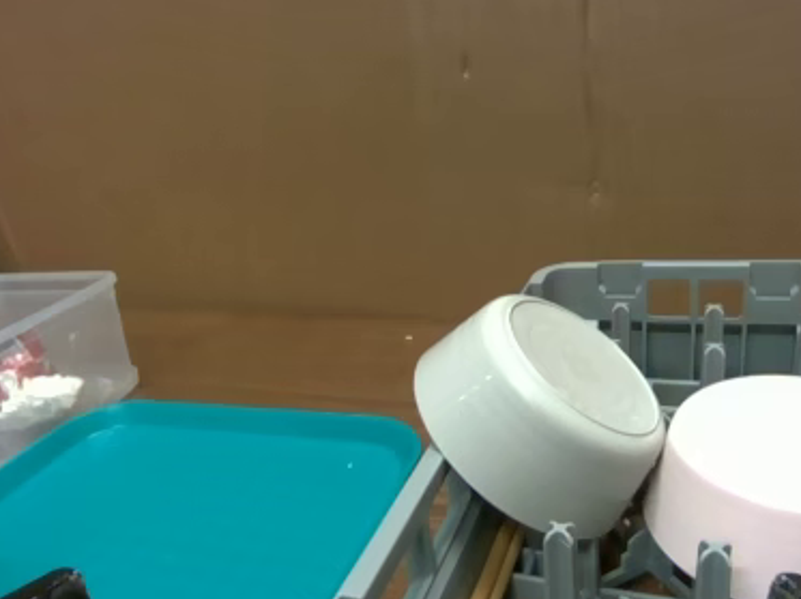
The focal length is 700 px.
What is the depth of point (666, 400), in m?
0.46
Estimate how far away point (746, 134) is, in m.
0.51
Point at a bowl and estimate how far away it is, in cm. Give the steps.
Location: (537, 402)
Edges: (456, 328), (628, 500)
Apparent size = √((628 - 456)² + (500 - 328)²) = 243 px
Actual size ≈ 9.9 cm
Distance from the camera = focal length × actual size / apparent size = 700 × 9.9 / 243 = 28.5 cm
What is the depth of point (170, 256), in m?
0.81
